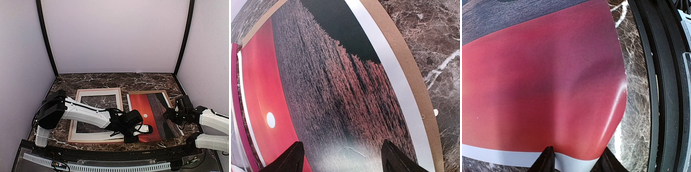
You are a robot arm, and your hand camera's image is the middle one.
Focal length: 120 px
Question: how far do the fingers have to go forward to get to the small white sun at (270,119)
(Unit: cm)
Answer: Something like 7.1 centimetres.

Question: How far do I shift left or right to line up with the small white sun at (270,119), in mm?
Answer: I'd say 120 millimetres left.

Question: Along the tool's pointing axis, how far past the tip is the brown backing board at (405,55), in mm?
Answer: Close to 51 millimetres.

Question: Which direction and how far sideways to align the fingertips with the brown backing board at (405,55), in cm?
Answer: It comes to 6.3 centimetres right.

